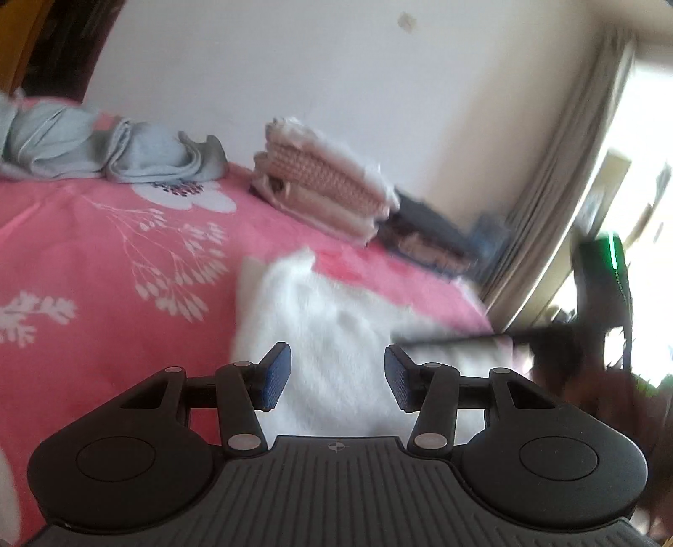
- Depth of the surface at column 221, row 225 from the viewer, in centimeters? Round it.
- Roughly 44 cm.
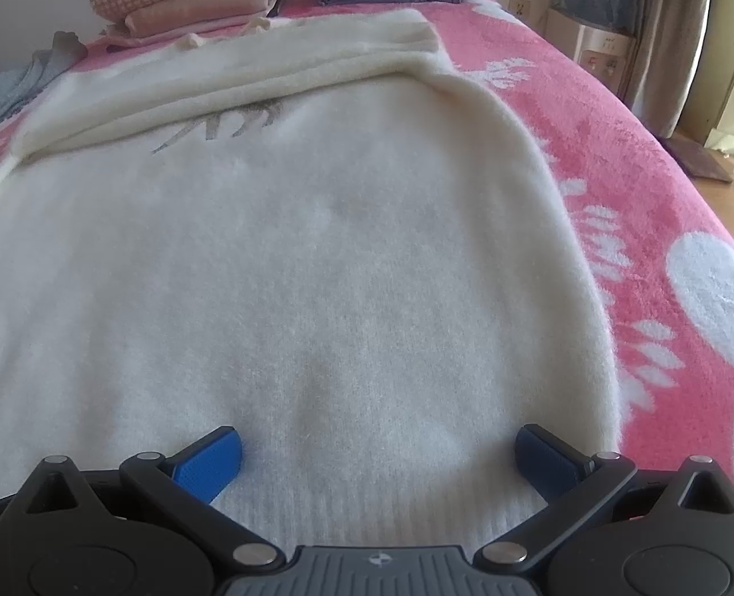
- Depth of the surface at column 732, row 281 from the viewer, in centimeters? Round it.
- Roughly 18 cm.
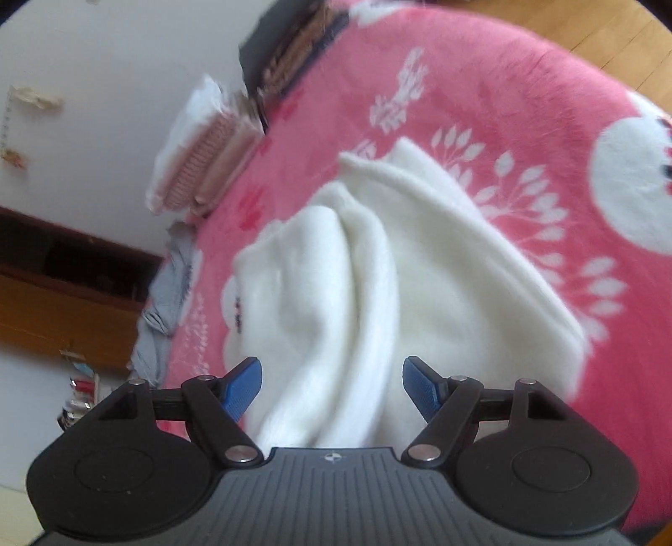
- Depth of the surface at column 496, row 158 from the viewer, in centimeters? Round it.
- Roughly 19 cm.
